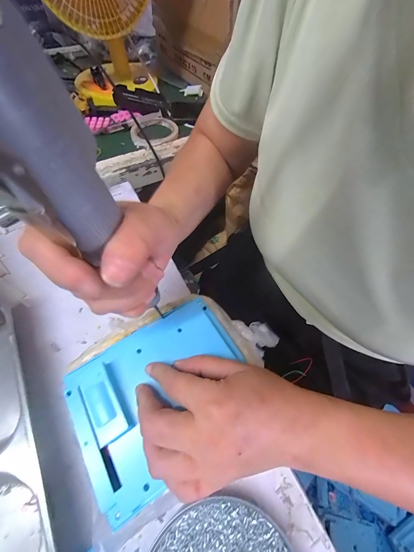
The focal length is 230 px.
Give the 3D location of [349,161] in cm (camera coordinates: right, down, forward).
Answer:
(10.1, -8.0, 15.9)

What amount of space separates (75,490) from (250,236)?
43.1 centimetres

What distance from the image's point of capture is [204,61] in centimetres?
51.3

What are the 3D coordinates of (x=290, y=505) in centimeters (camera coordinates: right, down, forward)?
(8.0, 21.9, 21.6)

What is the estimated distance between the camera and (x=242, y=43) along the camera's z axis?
0.193 meters

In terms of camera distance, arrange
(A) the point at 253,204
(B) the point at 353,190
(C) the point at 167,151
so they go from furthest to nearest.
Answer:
1. (C) the point at 167,151
2. (A) the point at 253,204
3. (B) the point at 353,190

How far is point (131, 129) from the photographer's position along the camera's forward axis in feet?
1.564

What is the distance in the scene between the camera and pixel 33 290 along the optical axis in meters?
0.313

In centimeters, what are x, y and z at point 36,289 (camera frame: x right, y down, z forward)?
(-23.8, 1.9, 31.5)

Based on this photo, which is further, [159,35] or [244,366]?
[159,35]

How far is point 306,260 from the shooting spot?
0.705 feet

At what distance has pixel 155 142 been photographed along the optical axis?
1.497 ft

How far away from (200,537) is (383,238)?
0.948 ft

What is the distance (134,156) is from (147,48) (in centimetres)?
44.7

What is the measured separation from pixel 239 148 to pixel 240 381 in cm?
29.1

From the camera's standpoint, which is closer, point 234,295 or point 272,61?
point 272,61

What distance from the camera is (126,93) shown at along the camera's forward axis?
50.3cm

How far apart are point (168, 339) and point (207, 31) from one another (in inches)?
24.26

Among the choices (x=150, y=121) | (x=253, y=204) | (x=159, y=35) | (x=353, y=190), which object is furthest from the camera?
(x=159, y=35)

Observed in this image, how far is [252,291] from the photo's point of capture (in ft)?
1.499

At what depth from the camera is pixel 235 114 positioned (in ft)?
0.771

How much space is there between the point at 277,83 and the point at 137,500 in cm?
35.3

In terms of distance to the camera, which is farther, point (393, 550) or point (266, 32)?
point (393, 550)
